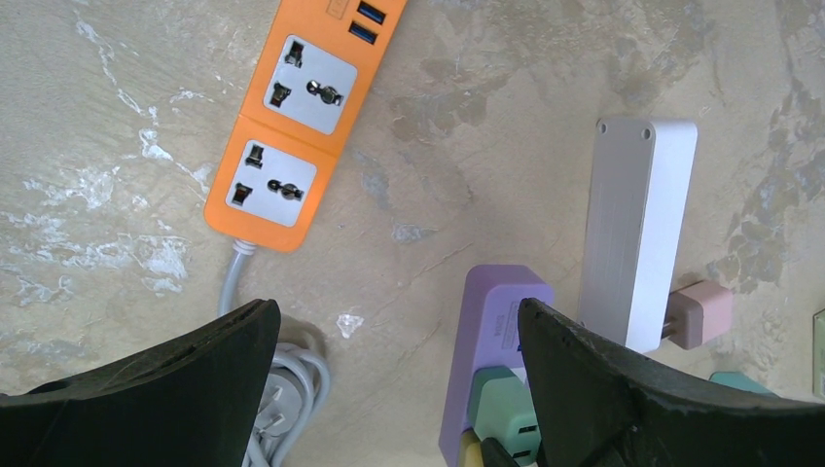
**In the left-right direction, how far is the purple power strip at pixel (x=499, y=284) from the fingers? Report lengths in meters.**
0.057 right

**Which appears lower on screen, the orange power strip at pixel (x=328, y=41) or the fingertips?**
the fingertips

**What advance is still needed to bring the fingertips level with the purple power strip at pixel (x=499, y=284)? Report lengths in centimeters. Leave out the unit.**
6.9

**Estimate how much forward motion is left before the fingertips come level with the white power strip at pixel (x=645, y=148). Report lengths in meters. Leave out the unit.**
0.114

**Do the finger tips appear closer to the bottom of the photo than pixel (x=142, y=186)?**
yes

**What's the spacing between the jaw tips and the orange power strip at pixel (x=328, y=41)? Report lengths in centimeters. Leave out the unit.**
12.3

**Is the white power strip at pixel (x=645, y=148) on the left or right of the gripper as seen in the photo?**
right

